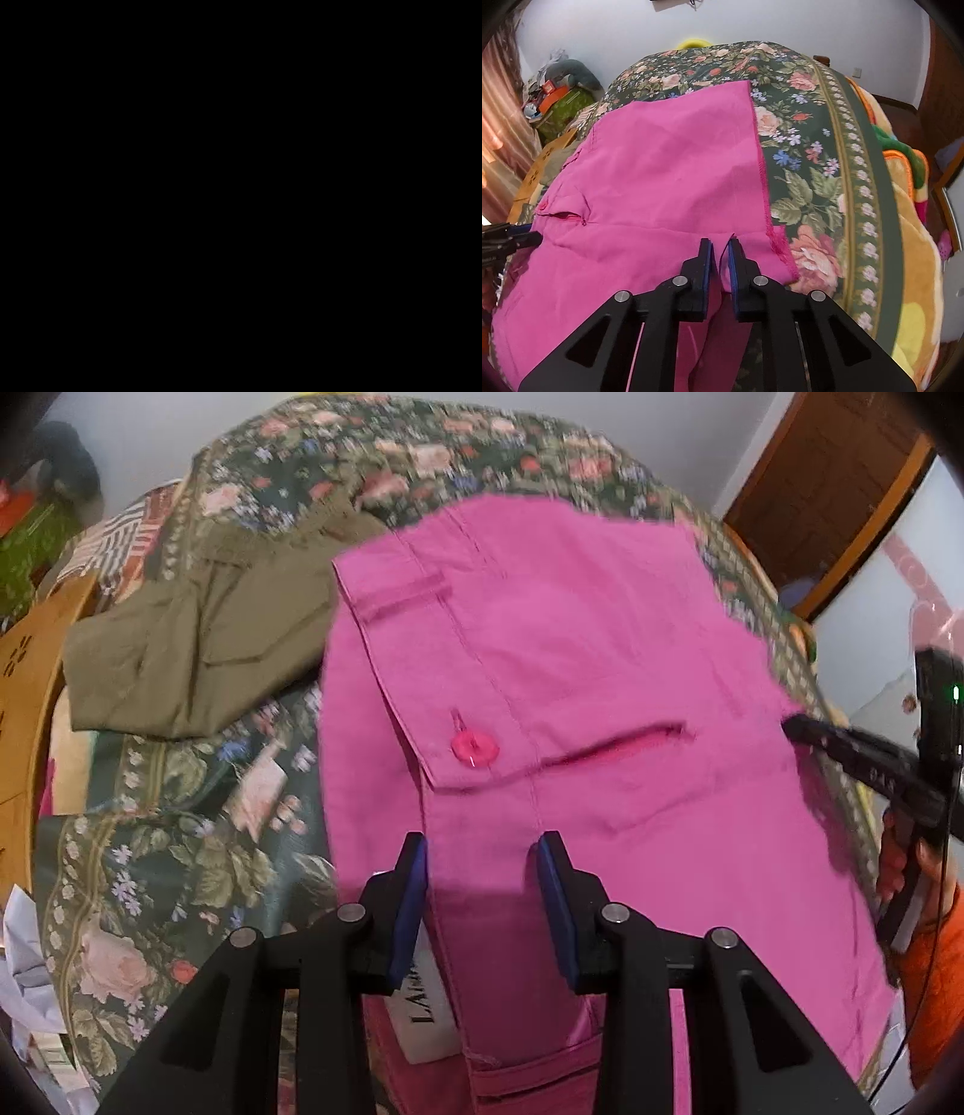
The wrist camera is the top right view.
### Report the depth value at the floral bedspread at pixel (828,168). Give it in cm. Use a full sentence.
The floral bedspread at pixel (828,168) appears at a camera distance of 15.3 centimeters.

### How far from the surface at (716,130) is the floral bedspread at pixel (828,168)? Give it in cm. Use a full sentence.
Going straight from the floral bedspread at pixel (828,168) to the surface at (716,130) covers 12.2 centimeters.

### I want to know how far the surface at (797,216) is from the camera. Give it in cm. Use a full sentence.
The depth at the surface at (797,216) is 13.7 centimeters.

### Quick check: how far is the surface at (833,175) from the surface at (593,309)? Give it in cm. Use a full sentence.
The surface at (593,309) lies at a distance from the surface at (833,175) of about 24.3 centimeters.

### need distance the surface at (797,216) to the surface at (769,265)
Give it in cm. Use a full sentence.
The distance separating the surface at (797,216) and the surface at (769,265) is roughly 5.0 centimeters.

### need distance the surface at (583,263) to the surface at (875,236)
Give it in cm. Reply in plain English.
Straight-line distance, the surface at (583,263) to the surface at (875,236): 26.3 centimeters.

### Does the surface at (583,263) appear deeper in the image than the surface at (769,265)?
yes

